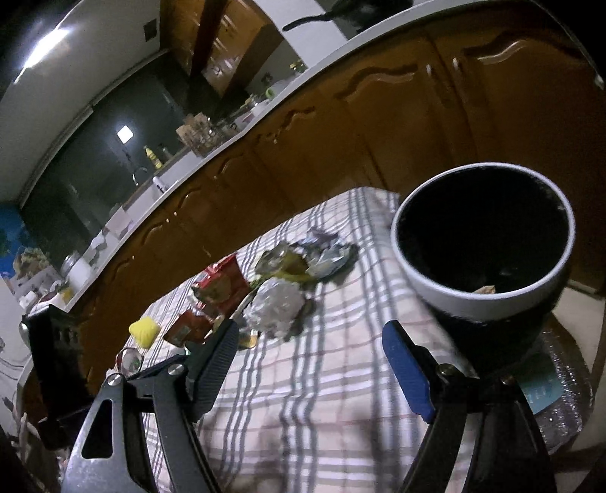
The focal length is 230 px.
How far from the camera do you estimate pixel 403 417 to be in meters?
0.12

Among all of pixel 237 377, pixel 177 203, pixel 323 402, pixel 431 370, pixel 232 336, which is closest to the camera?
pixel 431 370

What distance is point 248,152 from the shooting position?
1420 millimetres

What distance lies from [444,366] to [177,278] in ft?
5.35

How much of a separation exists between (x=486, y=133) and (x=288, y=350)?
0.59m

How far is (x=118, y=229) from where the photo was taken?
1.48 meters

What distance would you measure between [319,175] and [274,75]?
115.0 cm

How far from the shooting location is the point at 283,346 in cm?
23.5

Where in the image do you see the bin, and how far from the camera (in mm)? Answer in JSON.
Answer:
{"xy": [481, 243], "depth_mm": 264}

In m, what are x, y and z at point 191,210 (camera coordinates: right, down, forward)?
(-0.752, -0.328, 1.349)

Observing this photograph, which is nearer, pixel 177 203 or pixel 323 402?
pixel 323 402

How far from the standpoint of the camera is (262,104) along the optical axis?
1.37 meters

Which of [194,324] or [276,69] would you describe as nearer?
[194,324]

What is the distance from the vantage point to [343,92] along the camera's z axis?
57.8 cm

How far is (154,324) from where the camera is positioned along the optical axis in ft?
1.51

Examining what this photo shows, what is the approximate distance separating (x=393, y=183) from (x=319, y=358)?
72.7 cm

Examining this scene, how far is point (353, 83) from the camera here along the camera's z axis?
0.52 metres

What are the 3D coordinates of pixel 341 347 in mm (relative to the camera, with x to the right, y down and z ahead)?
(30, 78, 199)
